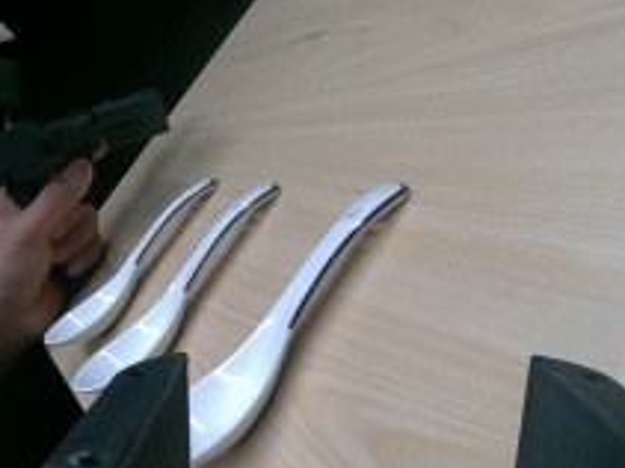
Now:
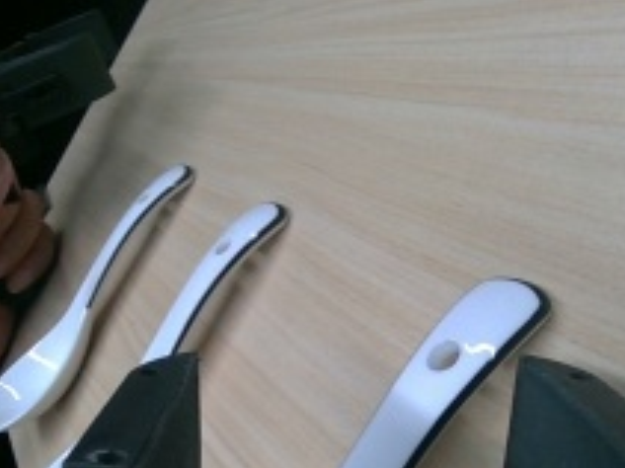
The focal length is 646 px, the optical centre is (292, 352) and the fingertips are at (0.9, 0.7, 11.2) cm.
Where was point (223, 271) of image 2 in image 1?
[232, 221]
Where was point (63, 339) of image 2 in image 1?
[116, 284]
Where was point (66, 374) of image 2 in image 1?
[115, 307]
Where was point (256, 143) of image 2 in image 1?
[262, 158]
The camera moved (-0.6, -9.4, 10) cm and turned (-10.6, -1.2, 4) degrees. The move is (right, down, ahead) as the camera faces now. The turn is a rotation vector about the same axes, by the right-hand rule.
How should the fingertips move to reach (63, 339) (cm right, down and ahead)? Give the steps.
In image 1: (116, 284)
Lens distortion: small
With the camera's turn undone = (116, 284) rotated by (10.6, 1.2, -4) degrees = (116, 173)
Shift in y = 173 - 339 = -166 px
Pixels from centre = 173 - 352 = -179 px
Depth = (focal length × move down - pixels from centre × move ahead) / shift = (646 × (-9.4) - (-179) × 10) / (-166) = (-6072.4 - (-1790)) / (-166) = -4282.4 / (-166) = 25.8 cm
Right of the camera = (x - centre x) × depth / focal length = (63 - 292) × 25.8 / 646 = -9.1 cm
Down from the camera = (y - centre y) × depth / focal length = (339 - 352) × 25.8 / 646 = -0.5 cm
Offset = (right, down, depth) - fingertips = (-9.1, -0.5, 25.8) - (0.9, 0.7, 11.2) = (-10.0, -1.2, 14.6) cm
Would the fingertips close on that exact spot? no
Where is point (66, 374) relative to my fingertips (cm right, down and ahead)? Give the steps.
In image 1: (115, 307)
Lens distortion: small
With the camera's turn undone = (115, 307) rotated by (10.6, 1.2, -4) degrees = (118, 197)
Shift in y = 197 - 374 = -177 px
Pixels from centre = 197 - 352 = -155 px
Depth = (focal length × move down - pixels from centre × move ahead) / shift = (646 × (-9.4) - (-155) × 10) / (-177) = (-6072.4 - (-1550)) / (-177) = -4522.4 / (-177) = 25.6 cm
Right of the camera = (x - centre x) × depth / focal length = (66 - 292) × 25.6 / 646 = -9.0 cm
Down from the camera = (y - centre y) × depth / focal length = (374 - 352) × 25.6 / 646 = 0.9 cm
Offset = (right, down, depth) - fingertips = (-9.0, 0.9, 25.6) - (0.9, 0.7, 11.2) = (-9.9, 0.2, 14.4) cm
Would the fingertips close on that exact spot? no
